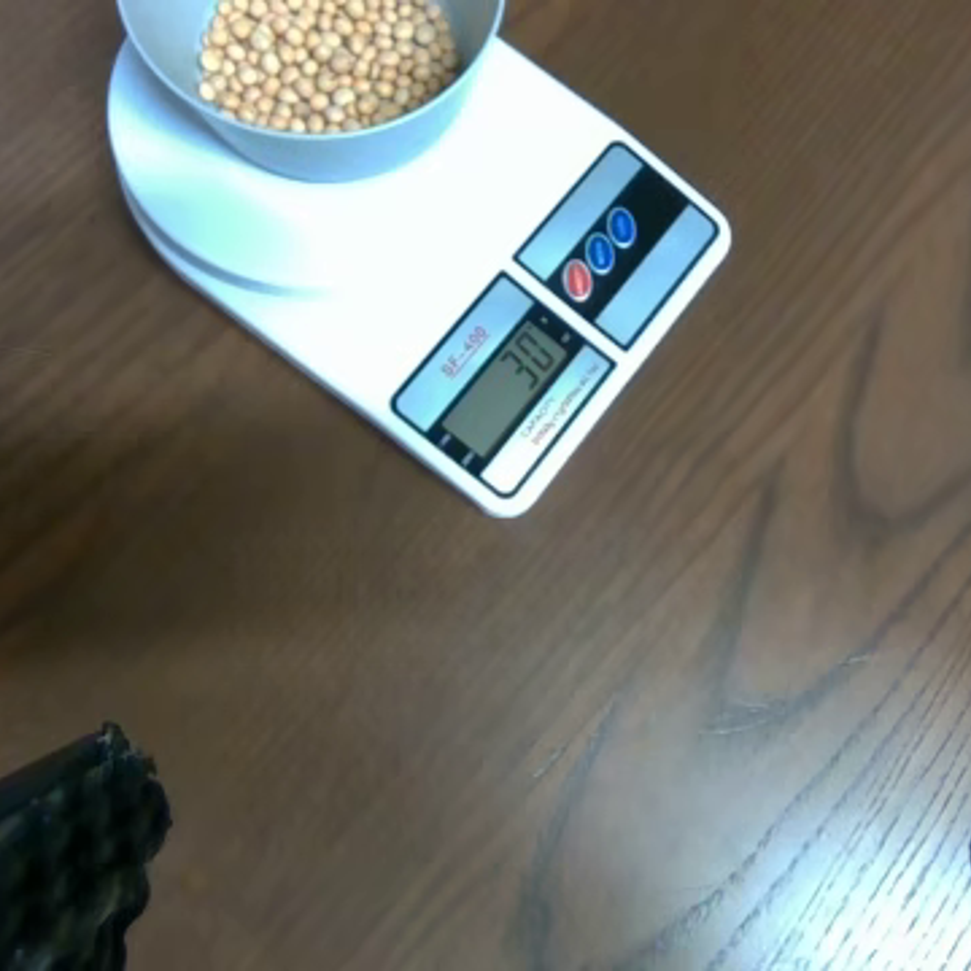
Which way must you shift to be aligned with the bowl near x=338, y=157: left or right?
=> Left
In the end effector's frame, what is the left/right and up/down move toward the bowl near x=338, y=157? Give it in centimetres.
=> 7.5 centimetres to the left, then 4.4 centimetres up
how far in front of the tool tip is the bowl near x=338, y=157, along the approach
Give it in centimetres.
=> Approx. 22.3 centimetres
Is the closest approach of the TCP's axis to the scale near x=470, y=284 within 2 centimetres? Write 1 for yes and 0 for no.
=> 0
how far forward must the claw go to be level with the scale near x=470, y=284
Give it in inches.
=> Approx. 9.9 inches
